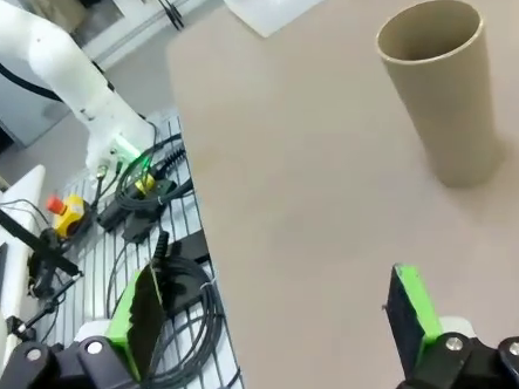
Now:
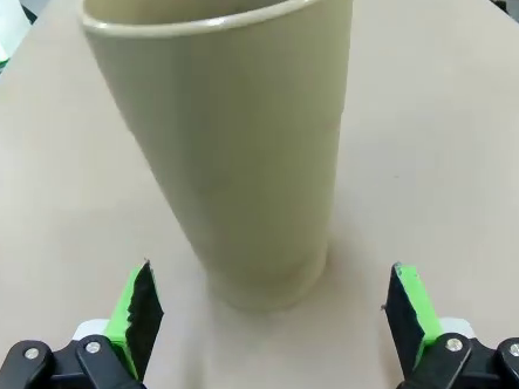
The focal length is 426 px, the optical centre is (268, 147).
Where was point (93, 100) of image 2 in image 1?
[294, 136]
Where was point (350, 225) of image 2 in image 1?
[501, 130]
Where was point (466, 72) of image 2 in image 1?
[513, 24]
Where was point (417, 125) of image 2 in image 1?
[504, 67]
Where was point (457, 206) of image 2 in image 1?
out of view
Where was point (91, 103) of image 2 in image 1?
[295, 138]
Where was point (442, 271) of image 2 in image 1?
out of view
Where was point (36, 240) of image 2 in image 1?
[329, 223]
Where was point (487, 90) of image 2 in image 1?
out of view
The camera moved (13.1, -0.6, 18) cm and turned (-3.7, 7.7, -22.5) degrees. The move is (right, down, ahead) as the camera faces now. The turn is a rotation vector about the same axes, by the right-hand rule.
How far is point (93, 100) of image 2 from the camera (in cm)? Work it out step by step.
Same point in image 1: (294, 136)
Lens distortion: too large to triangulate
Depth by eye ≈ 36.3 cm
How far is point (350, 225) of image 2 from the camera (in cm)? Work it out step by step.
Same point in image 1: (501, 130)
Lens distortion: too large to triangulate
Depth by eye ≈ 23.7 cm
